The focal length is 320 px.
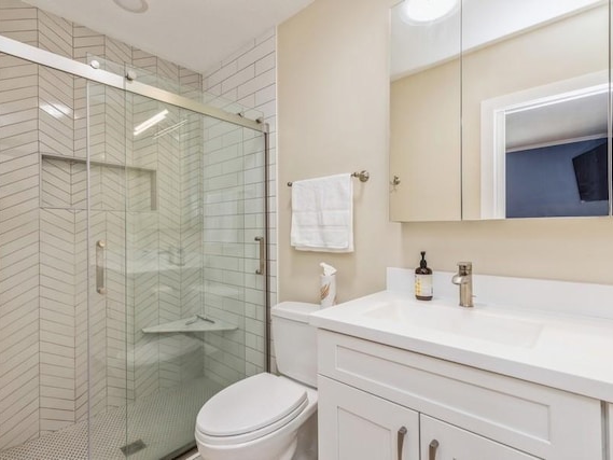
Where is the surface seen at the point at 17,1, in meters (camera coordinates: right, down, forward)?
(-1.57, -1.24, 1.72)

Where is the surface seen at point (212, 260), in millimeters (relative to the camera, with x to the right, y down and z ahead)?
(-550, 176, 1862)

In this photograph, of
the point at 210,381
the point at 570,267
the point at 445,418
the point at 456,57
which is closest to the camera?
the point at 445,418

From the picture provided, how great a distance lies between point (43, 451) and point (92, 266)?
111cm

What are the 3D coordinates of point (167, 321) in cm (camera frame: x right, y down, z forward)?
(-73, 48, 167)

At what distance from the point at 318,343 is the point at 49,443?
182 cm

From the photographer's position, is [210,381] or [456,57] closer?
[456,57]

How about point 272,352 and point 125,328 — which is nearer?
point 125,328

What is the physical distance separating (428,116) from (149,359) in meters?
1.74

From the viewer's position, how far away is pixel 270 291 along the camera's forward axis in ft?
6.59

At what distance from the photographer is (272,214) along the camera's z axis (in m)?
2.02

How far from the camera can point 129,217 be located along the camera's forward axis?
1527 mm

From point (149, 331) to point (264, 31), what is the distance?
6.24ft

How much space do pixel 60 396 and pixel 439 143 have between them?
2.47 meters

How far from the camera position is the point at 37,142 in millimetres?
1790

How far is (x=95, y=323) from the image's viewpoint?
5.00 feet

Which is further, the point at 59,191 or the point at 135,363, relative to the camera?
the point at 59,191

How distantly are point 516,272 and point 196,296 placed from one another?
1.53 meters

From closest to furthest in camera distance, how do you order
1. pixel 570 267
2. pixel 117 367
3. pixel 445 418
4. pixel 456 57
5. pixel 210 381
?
pixel 445 418, pixel 570 267, pixel 456 57, pixel 117 367, pixel 210 381

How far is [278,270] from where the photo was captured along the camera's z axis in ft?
6.46

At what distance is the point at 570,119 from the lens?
3.34 feet

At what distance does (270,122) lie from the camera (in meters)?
2.01

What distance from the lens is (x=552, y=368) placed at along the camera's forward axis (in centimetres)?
65
